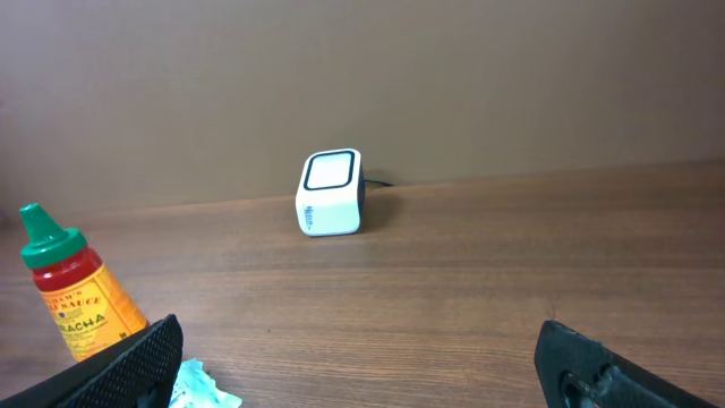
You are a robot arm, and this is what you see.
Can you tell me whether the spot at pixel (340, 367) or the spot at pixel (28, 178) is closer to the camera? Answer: Closer: the spot at pixel (340, 367)
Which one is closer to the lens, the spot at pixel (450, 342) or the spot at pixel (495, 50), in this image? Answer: The spot at pixel (450, 342) is nearer the lens.
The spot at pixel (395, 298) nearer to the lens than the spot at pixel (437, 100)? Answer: Yes
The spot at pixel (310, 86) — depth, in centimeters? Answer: It's roughly 58.7 cm from the lens.
